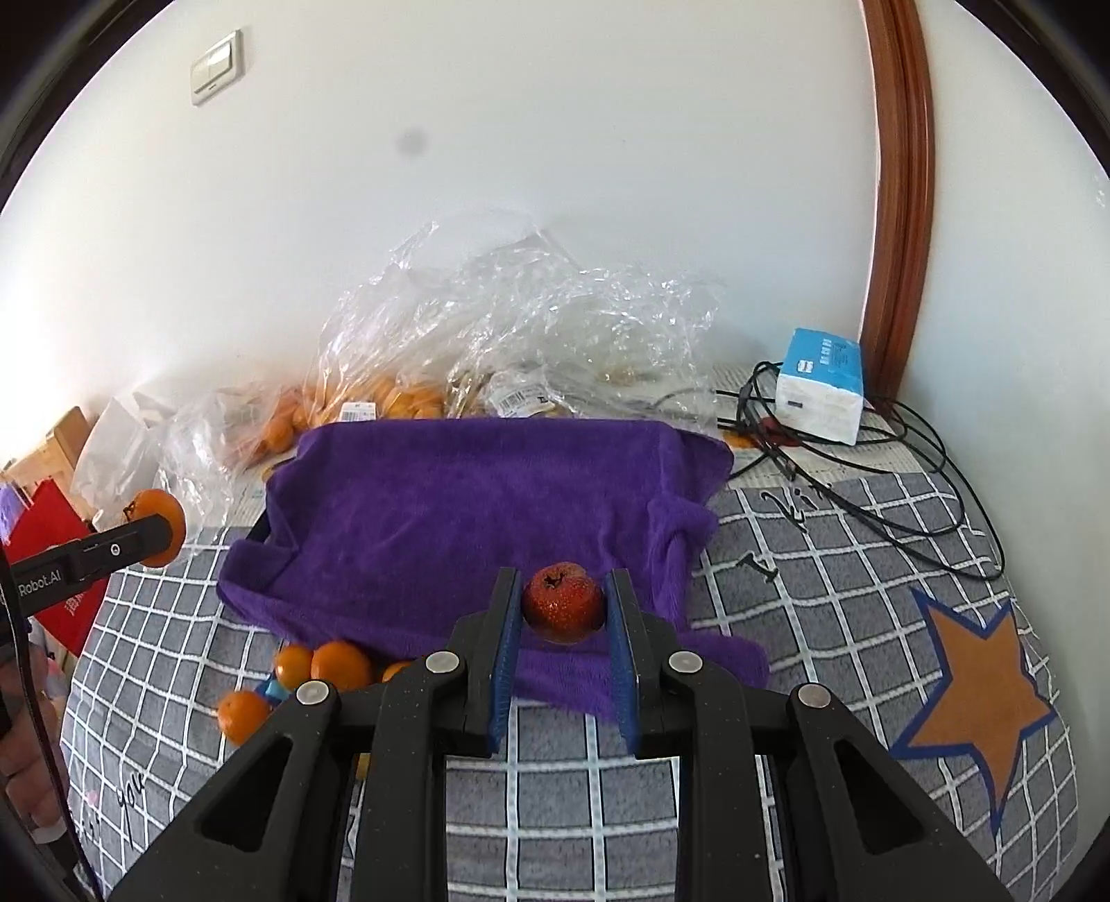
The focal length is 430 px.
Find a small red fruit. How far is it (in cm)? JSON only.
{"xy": [564, 602], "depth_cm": 10.8}
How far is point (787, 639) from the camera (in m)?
0.213
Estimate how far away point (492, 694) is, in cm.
6.8
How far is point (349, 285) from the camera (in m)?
0.420
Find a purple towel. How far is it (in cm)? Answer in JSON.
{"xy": [395, 521], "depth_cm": 32.3}
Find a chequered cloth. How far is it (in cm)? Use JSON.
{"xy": [568, 819], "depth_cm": 16.2}
